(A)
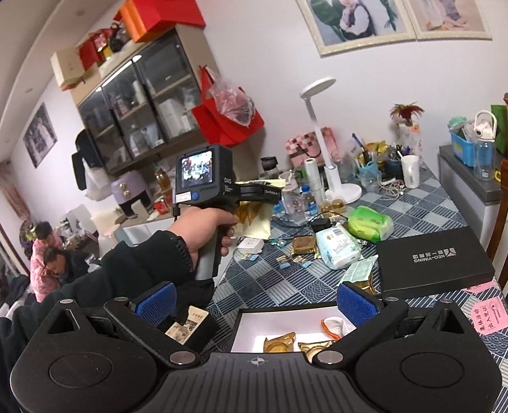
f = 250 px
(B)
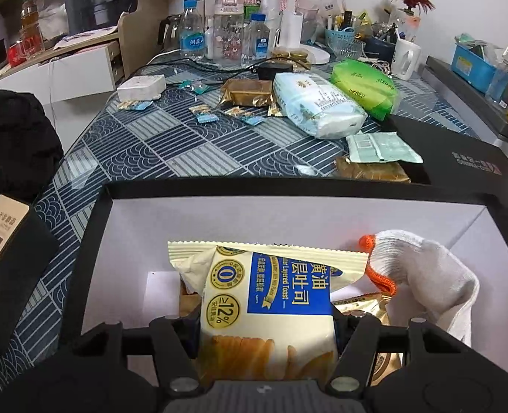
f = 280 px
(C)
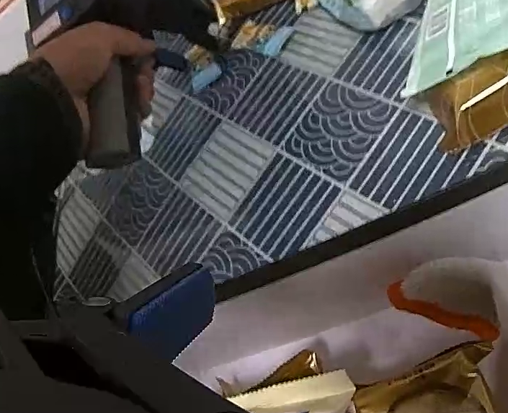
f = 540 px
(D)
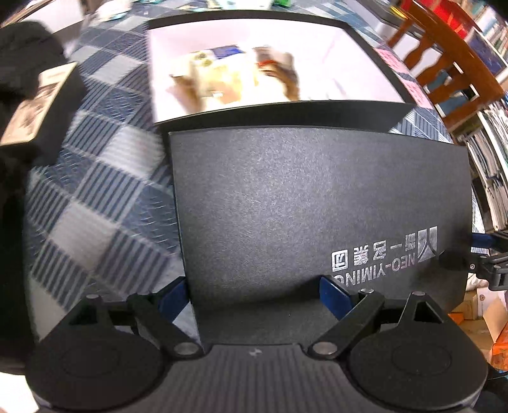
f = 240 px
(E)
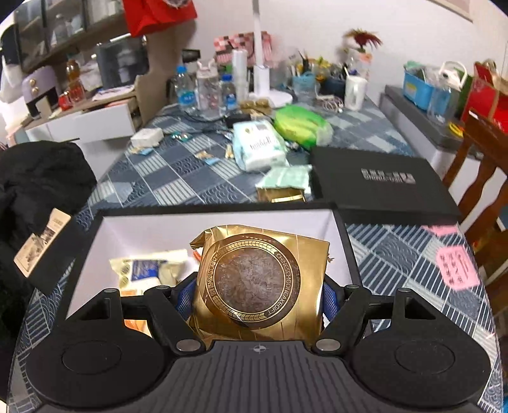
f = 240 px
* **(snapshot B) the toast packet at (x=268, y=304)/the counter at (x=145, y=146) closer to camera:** The toast packet.
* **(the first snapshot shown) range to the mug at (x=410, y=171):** 85 cm.
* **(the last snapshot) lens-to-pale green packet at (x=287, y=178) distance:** 39 cm.
